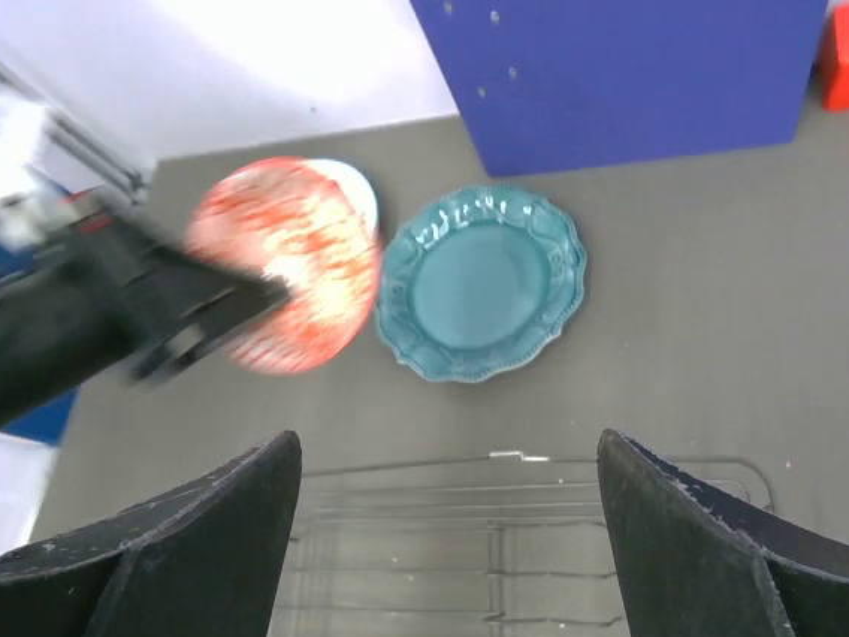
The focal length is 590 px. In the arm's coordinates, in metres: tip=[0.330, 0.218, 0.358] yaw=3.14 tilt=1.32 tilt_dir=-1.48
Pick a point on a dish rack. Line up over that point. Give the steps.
Dish rack: at (449, 589)
Going straight down, the gripper lands at: (599, 568)
Gap right in the picture ≈ -0.122 m
Gap up in the picture ≈ -0.013 m
Picture right, in the arm's axes = (cos(yaw), sin(yaw)) = (cos(3.14), sin(3.14)) = (-1.000, 0.002)
Picture up, in the arm's axes = (-sin(yaw), cos(yaw)) = (-0.002, -1.000)
Move = gap right * picture right + gap up * picture up = -0.122 * (-1.000, 0.002) + (-0.013) * (-0.002, -1.000) = (0.122, 0.013) m
Target = tip + move = (0.330, 0.218) + (0.122, 0.013) = (0.452, 0.231) m
Length of the move = sqrt(0.122^2 + 0.013^2) = 0.123 m
Lined up before the move (within 0.02 m)? 0.123 >= 0.02, so no
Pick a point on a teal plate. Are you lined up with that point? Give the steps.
Teal plate: at (482, 283)
Going straight down, the gripper lands at: (599, 568)
Gap right in the picture ≈ -0.084 m
Gap up in the picture ≈ 0.258 m
Picture right, in the arm's axes = (cos(yaw), sin(yaw)) = (cos(3.14), sin(3.14)) = (-1.000, 0.002)
Picture up, in the arm's axes = (-sin(yaw), cos(yaw)) = (-0.002, -1.000)
Move = gap right * picture right + gap up * picture up = -0.084 * (-1.000, 0.002) + 0.258 * (-0.002, -1.000) = (0.083, -0.258) m
Target = tip + move = (0.330, 0.218) + (0.083, -0.258) = (0.413, -0.040) m
Length of the move = sqrt(0.083^2 + (-0.258)^2) = 0.271 m
Lined up (within 0.02 m)? 0.271 >= 0.02, so no
